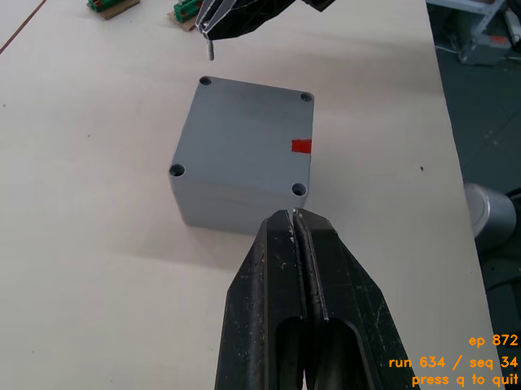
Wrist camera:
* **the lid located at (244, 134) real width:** 3 inches.
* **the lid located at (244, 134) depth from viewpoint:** 7 inches.
